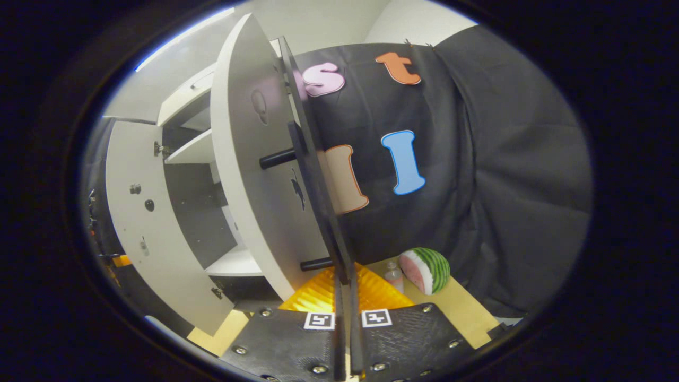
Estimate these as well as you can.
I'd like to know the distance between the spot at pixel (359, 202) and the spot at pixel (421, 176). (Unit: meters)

0.258 m

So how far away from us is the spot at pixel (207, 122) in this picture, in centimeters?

37.5 cm

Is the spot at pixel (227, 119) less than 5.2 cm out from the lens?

no

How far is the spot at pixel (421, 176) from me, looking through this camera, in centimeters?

56.7 cm

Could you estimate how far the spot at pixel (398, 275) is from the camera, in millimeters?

501 mm

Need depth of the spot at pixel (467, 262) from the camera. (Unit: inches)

28.6 in

